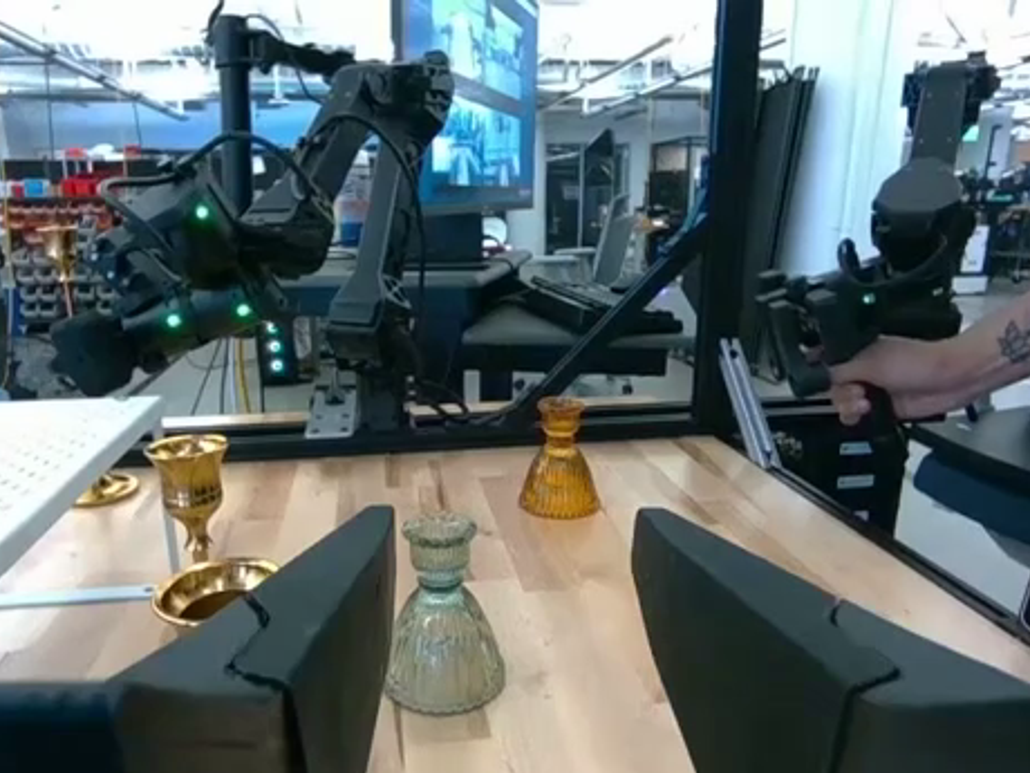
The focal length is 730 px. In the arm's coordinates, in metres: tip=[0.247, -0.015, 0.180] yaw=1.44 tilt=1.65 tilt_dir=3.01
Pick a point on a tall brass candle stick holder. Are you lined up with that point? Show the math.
Tall brass candle stick holder: at (184, 455)
Where the gripper would land if lowered straight down: below the image
Error right in the image: about -0.139 m
Error up in the image: about 0.222 m
Image right, in the arm's axes = (cos(yaw), sin(yaw)) = (cos(1.44), sin(1.44)) = (0.130, 0.991)
Image up, in the arm's axes = (-sin(yaw), cos(yaw)) = (-0.991, 0.130)
Move = error right * image right + error up * image up = -0.139 * (0.130, 0.991) + 0.222 * (-0.991, 0.130) = (-0.238, -0.109) m
Target = tip + move = (0.247, -0.015) + (-0.238, -0.109) = (0.009, -0.124) m
Length of the move = sqrt((-0.238)^2 + (-0.109)^2) = 0.262 m
Lined up (within 0.02 m)? 0.262 >= 0.02, so no
